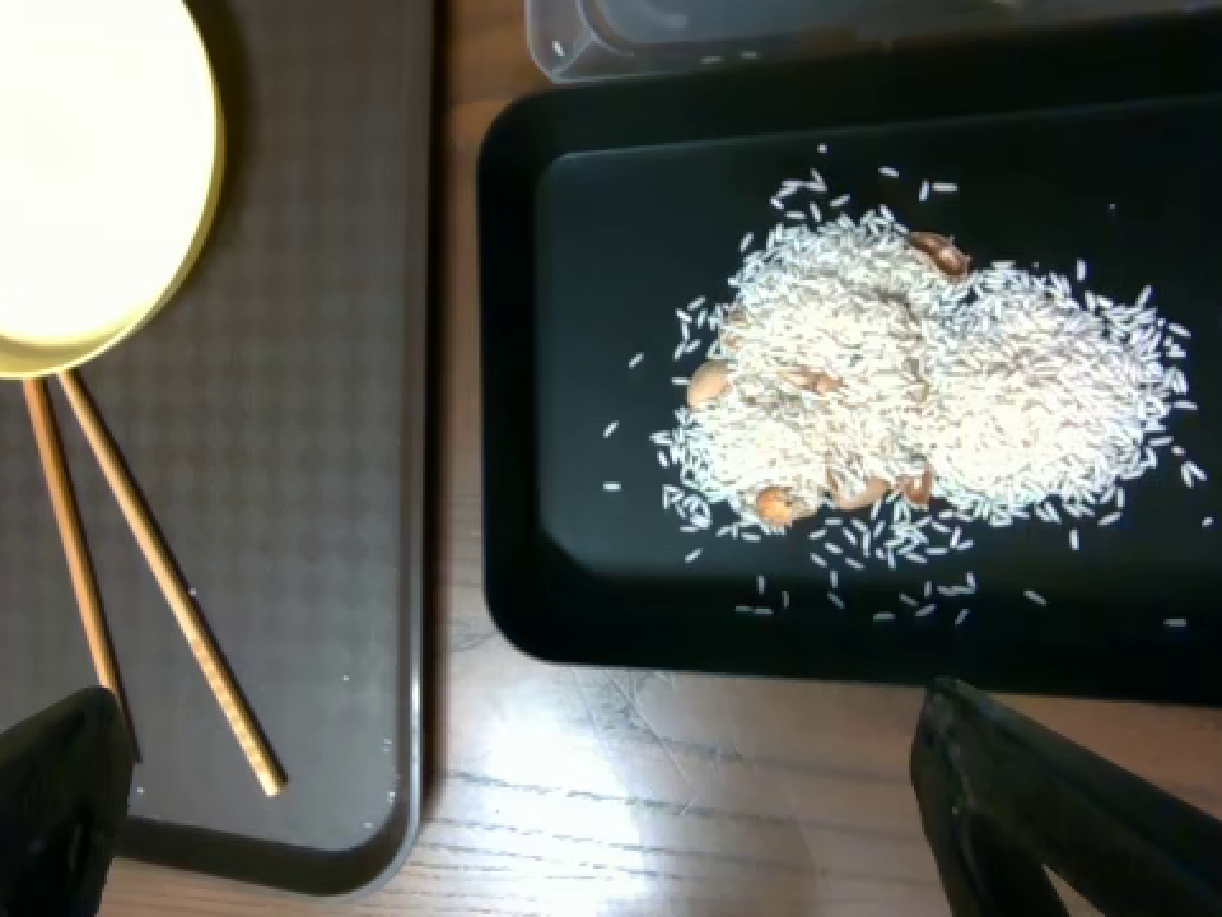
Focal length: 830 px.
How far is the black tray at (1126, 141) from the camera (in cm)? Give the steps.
Physical span: about 19.5 cm
Edges: (902, 54), (902, 681)
Apparent span = 681 - 54 = 627 px
Depth = focal length * physical span / apparent span = 830 * 19.5 / 627 = 25.8 cm
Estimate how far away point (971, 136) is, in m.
0.263
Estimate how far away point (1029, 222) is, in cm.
26.0
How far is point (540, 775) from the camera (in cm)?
32.0
